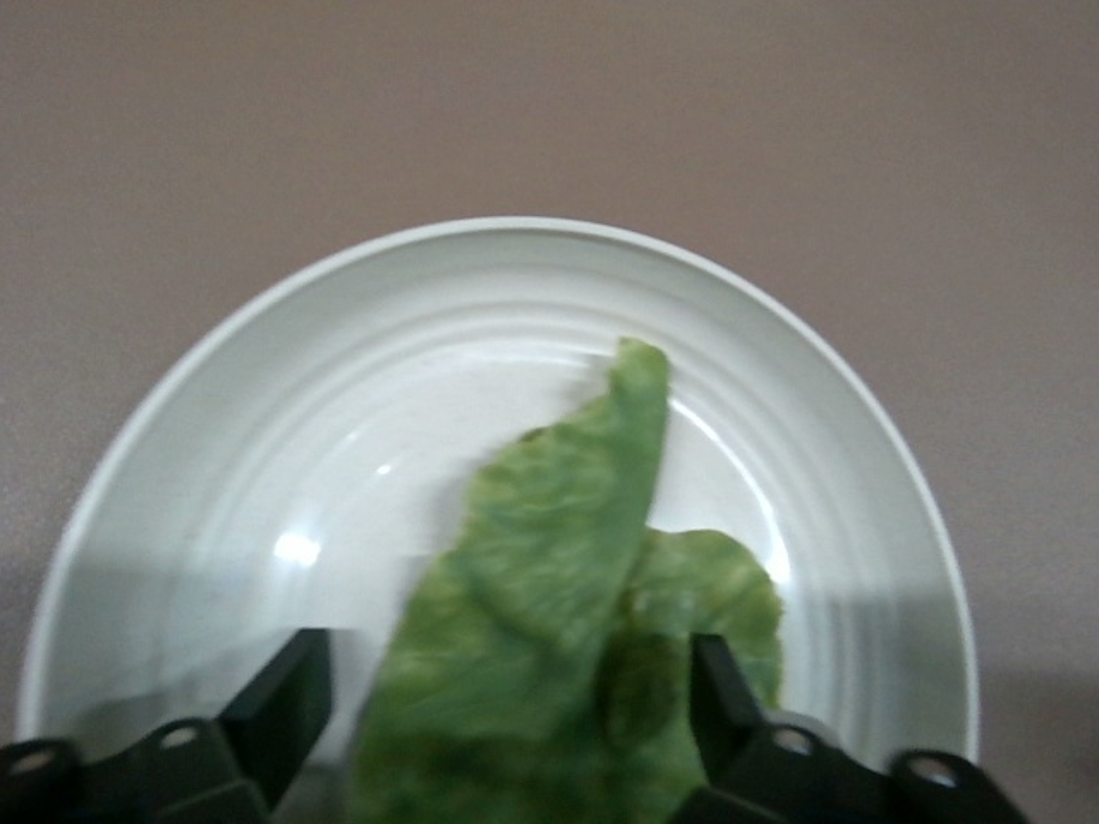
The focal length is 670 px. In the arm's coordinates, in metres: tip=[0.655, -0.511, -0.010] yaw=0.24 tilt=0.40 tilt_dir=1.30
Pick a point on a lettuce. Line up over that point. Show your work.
Lettuce: pixel (576, 644)
Spot straight below the gripper: (513, 671)
Error right in the picture ≈ 0.010 m
Error up in the picture ≈ 0.008 m
Picture right, in the arm's axes = (cos(yaw), sin(yaw)) = (cos(0.24), sin(0.24)) = (0.971, 0.238)
Picture up, in the arm's axes = (-sin(yaw), cos(yaw)) = (-0.238, 0.971)
Move = error right × picture right + error up × picture up = 0.010 × (0.971, 0.238) + 0.008 × (-0.238, 0.971) = (0.008, 0.010) m
Target = tip + move = (0.655, -0.511) + (0.008, 0.010) = (0.663, -0.501) m
Distance to move = √(0.008² + 0.010²) = 0.013 m
Lined up already (within 0.02 m)? 0.013 < 0.02, so yes
